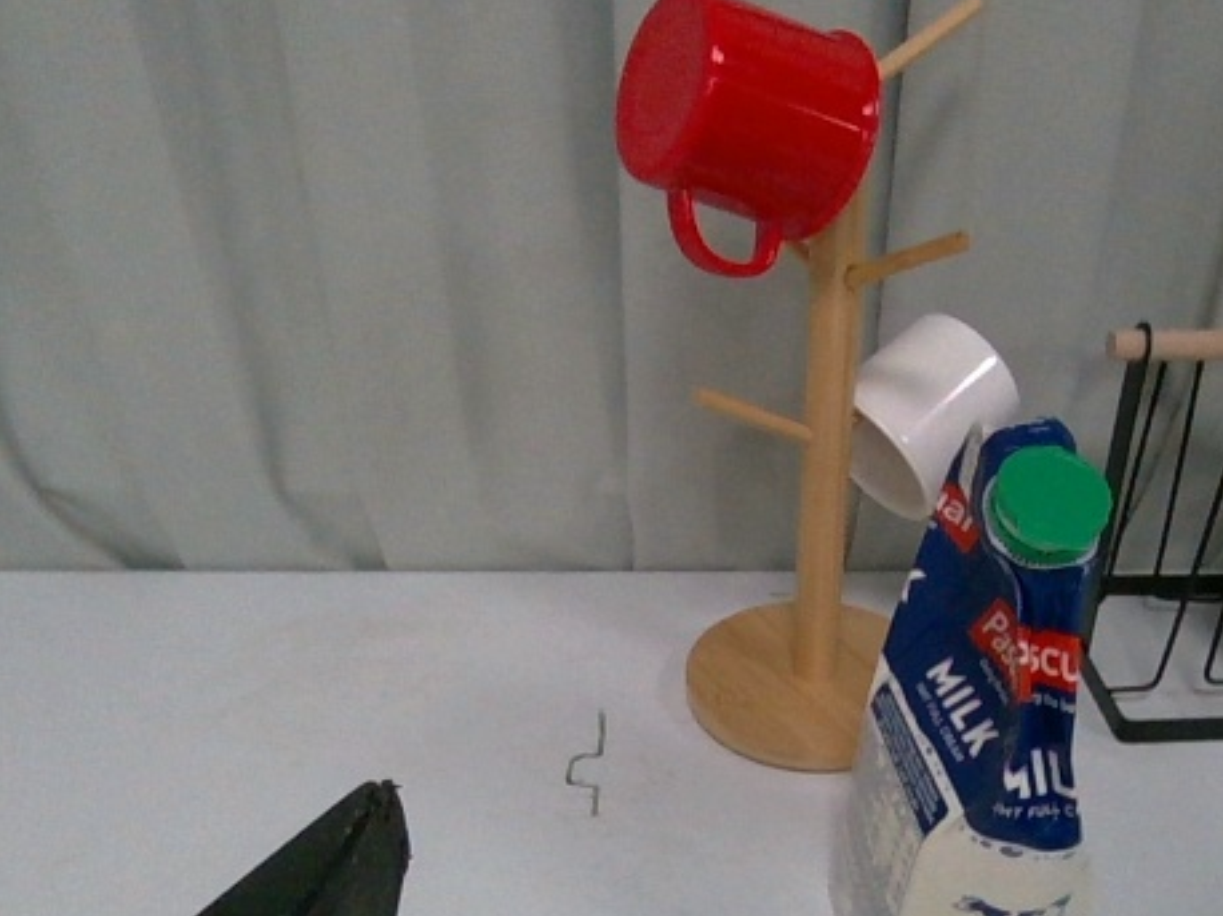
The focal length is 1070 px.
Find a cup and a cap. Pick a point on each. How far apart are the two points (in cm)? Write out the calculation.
Cup: pixel (743, 105), depth: about 34.3 cm
Cap: pixel (1048, 511), depth: about 27.3 cm
Gap across the image: about 15.5 cm
Depth gap = 34.3 - 27.3 = 7.0 cm
Total distance = sqrt(gap across the image^2 + depth gap^2) = sqrt(15.5^2 + 7.0^2) = 17.0 cm
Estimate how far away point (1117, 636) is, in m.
0.566
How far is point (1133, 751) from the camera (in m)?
0.494
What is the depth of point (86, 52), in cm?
43.7
